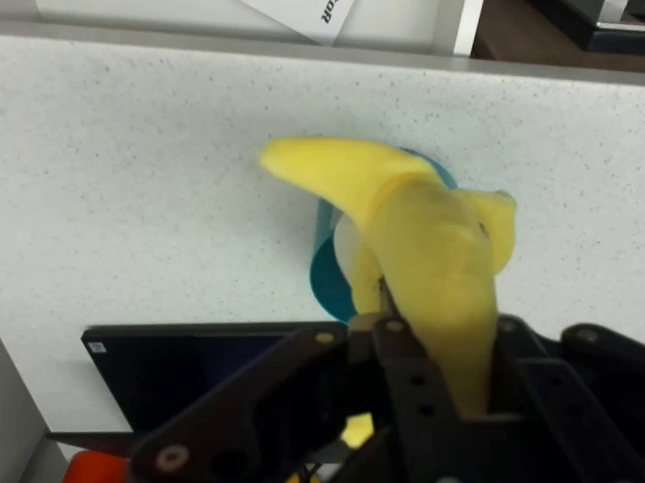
When the point at <547, 247> and the plush toy at <431, 235> are compared by distance to the camera, the closer is the plush toy at <431, 235>.
The depth offset of the speckled white tabletop at <129, 221> relative to the point at <154, 439> is 12 inches.
The distance from the camera to the pot at <330, 289> comes out to 13 inches.
In this image, the depth of the point at <213, 239> is roughly 16 inches.
Looking through the camera, the point at <13, 123> is about 14 inches away.
From the lens, the point at <508, 235> is about 7 inches away.
